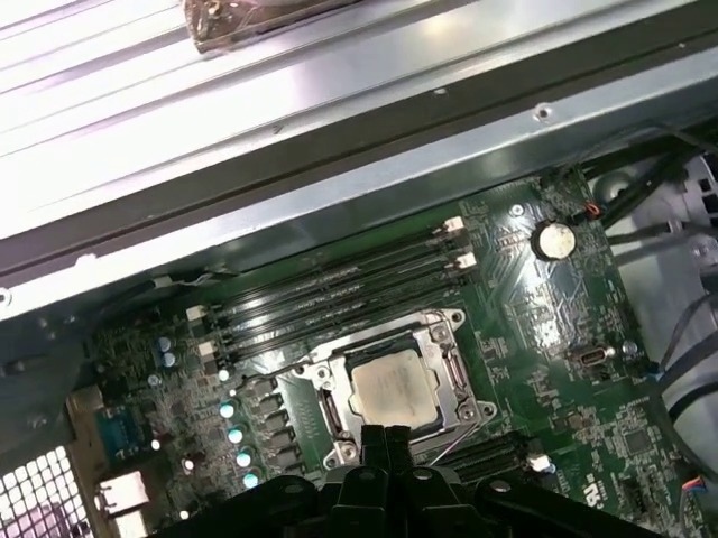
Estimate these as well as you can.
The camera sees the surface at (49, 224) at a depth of 107mm.
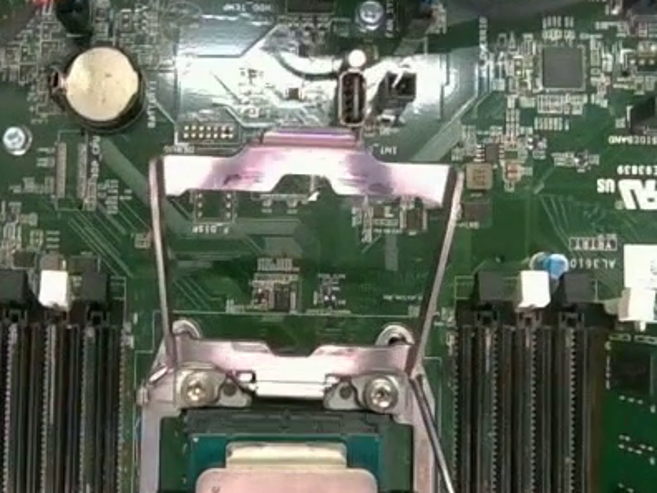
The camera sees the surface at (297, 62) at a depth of 178mm.
